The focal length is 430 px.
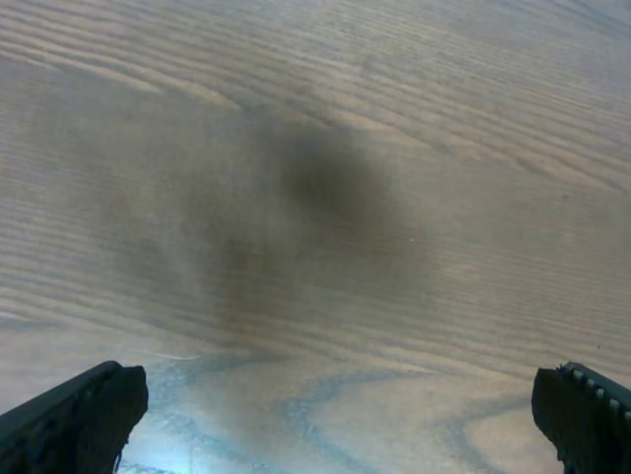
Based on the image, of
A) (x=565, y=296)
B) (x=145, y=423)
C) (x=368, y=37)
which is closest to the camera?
(x=145, y=423)

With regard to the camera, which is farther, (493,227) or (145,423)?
(493,227)

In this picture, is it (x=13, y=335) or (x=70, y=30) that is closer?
(x=13, y=335)

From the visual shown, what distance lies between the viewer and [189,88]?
0.340 metres

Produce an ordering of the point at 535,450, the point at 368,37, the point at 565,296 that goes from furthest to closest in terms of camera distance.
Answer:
the point at 368,37 → the point at 565,296 → the point at 535,450

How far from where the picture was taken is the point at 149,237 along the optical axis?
301 millimetres

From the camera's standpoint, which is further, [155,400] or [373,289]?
[373,289]

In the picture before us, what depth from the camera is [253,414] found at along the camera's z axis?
277 millimetres

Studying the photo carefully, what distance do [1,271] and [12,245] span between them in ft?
0.058

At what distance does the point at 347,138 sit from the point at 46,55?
0.235 m

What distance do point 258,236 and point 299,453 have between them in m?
0.148

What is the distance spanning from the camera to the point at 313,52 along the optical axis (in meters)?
0.369

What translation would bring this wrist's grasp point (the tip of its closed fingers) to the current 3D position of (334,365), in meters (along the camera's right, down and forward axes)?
(0.008, 0.054, 0.197)

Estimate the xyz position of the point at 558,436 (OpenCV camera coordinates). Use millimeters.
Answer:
(49, 41, 83)

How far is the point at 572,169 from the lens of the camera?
0.374 metres

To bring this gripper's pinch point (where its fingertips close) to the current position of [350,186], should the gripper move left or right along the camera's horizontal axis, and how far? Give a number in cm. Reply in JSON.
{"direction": "right", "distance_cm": 2.2}

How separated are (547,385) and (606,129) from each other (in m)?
0.409

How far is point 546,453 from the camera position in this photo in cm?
29.3

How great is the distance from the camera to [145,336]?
0.282 meters

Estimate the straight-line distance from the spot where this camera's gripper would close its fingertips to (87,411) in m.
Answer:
0.049

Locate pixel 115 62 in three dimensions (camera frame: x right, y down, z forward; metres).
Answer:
(-0.154, -0.134, 0.338)

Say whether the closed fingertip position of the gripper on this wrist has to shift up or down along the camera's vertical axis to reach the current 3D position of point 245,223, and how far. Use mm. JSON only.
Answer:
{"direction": "up", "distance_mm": 44}

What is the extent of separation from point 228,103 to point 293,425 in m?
0.242

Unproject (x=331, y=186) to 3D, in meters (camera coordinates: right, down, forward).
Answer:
(0.013, -0.039, 0.333)

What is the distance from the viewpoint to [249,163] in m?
0.328

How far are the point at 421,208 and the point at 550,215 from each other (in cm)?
11.9

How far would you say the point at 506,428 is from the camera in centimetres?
29.5
